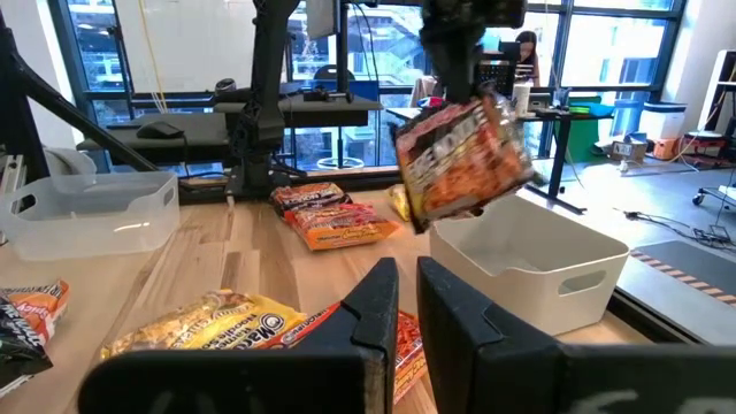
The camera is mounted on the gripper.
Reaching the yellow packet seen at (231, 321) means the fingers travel 0.140 m left, 0.157 m down and 0.181 m forward.
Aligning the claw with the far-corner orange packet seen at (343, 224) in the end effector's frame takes 0.056 m left and 0.152 m down.
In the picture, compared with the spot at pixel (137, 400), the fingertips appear higher.
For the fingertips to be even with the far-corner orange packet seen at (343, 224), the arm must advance 0.392 m.
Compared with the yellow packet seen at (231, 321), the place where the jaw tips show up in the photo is higher.
